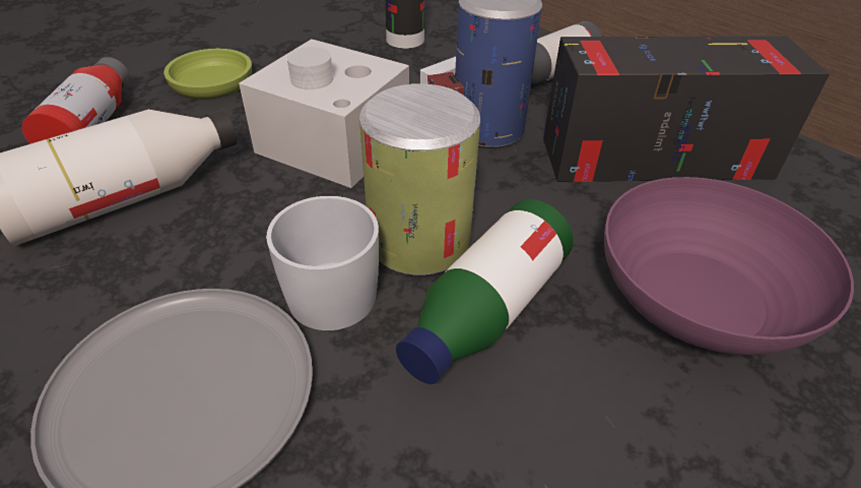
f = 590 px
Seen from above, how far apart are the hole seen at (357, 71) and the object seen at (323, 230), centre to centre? 18.8 centimeters
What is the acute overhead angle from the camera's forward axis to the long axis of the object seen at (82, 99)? 2 deg
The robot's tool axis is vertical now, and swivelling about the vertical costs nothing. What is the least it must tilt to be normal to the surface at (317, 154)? 90 deg
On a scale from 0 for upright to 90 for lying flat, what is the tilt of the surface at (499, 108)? 0 deg
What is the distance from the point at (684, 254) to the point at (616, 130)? 10.9 centimeters
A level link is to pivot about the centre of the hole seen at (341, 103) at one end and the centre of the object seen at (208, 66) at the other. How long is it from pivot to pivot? 21.9 centimeters
